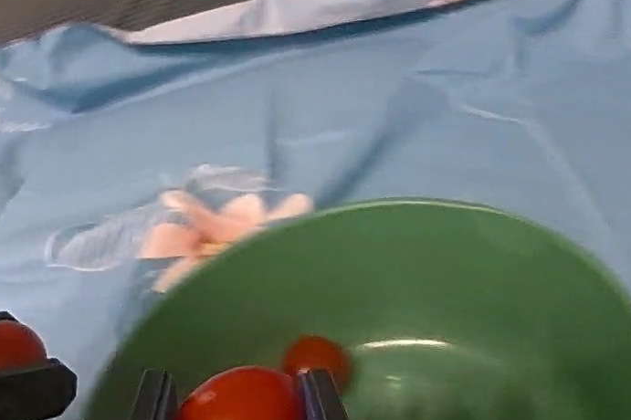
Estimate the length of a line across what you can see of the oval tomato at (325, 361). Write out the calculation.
True size: about 3.1 cm
Edges: (286, 349), (351, 369)
Size in the image = sqrt((351 - 286)^2 + (369 - 349)^2) = 68 px
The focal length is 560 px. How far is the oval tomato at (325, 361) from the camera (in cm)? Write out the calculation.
Distance = focal length * true size / size in the image = 560 * 3.1 / 68 = 25.5 cm
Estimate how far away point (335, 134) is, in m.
0.414
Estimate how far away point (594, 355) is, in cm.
17.6
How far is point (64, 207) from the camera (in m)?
0.439
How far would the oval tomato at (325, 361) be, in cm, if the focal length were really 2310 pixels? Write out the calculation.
Distance = focal length * true size / size in the image = 2310 * 3.1 / 68 = 105.3 cm
